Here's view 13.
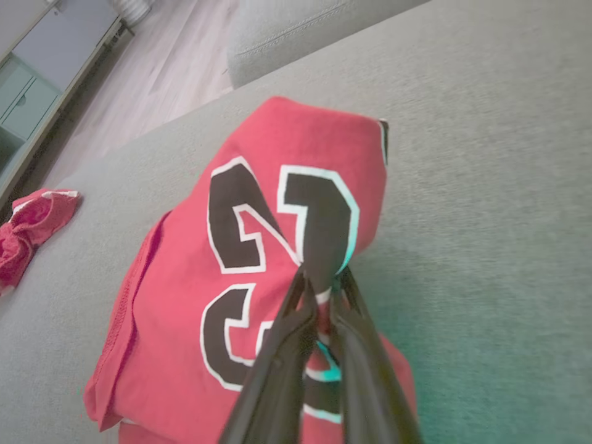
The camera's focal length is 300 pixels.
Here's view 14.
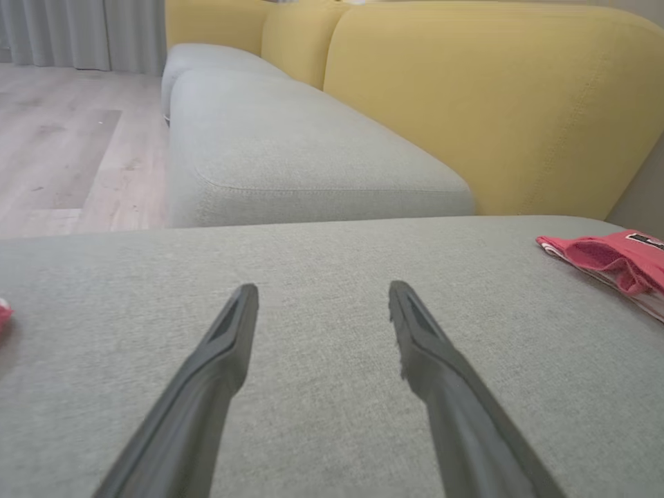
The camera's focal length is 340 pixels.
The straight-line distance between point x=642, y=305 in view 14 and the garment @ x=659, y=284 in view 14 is 4 cm.
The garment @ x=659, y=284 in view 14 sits 27 cm from the camera.
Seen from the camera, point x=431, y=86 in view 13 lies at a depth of 22 cm.
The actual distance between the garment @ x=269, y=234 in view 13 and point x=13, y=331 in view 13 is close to 42 cm.
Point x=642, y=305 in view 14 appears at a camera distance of 30 cm.
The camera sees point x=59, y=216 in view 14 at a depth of 93 cm.
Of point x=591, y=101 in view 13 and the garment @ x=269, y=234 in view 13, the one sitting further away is point x=591, y=101 in view 13.
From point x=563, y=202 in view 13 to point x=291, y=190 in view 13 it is 14 cm.
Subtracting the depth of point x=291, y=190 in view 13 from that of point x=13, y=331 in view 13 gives 27 cm.
